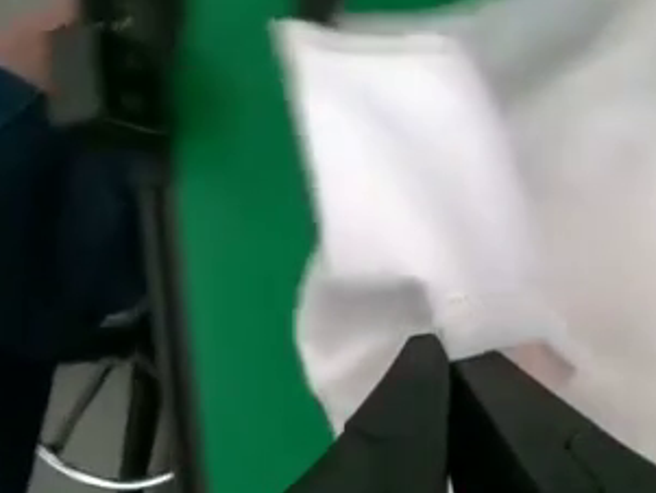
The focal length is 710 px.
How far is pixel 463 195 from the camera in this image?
0.418 feet

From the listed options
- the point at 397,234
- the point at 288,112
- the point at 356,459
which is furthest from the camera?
the point at 288,112

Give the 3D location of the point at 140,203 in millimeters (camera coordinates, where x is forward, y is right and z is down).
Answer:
(361, -93, -21)

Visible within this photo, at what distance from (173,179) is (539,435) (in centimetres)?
29.8

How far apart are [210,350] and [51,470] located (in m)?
1.15

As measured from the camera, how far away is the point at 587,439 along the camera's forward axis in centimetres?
6.7

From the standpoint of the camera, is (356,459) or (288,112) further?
(288,112)

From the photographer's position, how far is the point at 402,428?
7.0 centimetres

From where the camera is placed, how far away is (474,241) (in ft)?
0.41

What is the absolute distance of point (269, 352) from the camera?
0.32m

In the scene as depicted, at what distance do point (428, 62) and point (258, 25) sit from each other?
219mm

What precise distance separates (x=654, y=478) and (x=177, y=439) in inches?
12.08

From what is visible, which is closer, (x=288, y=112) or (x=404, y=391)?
(x=404, y=391)

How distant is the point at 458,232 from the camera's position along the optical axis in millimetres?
125

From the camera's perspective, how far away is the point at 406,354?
91mm

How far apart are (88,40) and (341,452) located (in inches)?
10.75

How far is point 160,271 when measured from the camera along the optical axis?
13.68 inches

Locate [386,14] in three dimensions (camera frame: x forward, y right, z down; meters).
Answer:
(0.310, 0.026, -0.102)

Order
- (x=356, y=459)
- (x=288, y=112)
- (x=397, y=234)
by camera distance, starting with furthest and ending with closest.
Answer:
(x=288, y=112) > (x=397, y=234) > (x=356, y=459)

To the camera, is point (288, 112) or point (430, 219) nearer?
point (430, 219)

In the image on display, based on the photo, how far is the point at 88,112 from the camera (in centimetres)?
29.6

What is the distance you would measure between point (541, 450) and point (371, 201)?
0.210ft

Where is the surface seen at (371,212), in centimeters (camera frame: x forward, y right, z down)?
(12.2, 0.8, -0.6)
